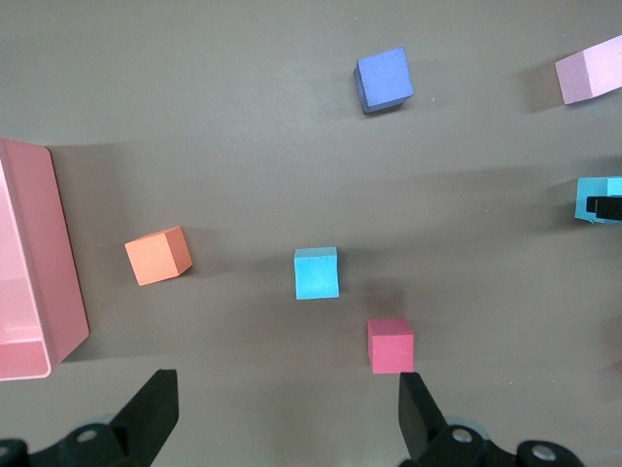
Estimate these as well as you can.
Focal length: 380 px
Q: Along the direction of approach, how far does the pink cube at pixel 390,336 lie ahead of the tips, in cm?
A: About 35.2 centimetres.
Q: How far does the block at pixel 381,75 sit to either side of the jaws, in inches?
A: 3.7 inches to the right.
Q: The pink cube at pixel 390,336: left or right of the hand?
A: Right.
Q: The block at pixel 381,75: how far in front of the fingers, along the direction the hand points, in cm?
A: About 32.1 centimetres.
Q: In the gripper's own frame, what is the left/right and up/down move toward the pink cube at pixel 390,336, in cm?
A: 11.6 centimetres to the right / 10.6 centimetres down.
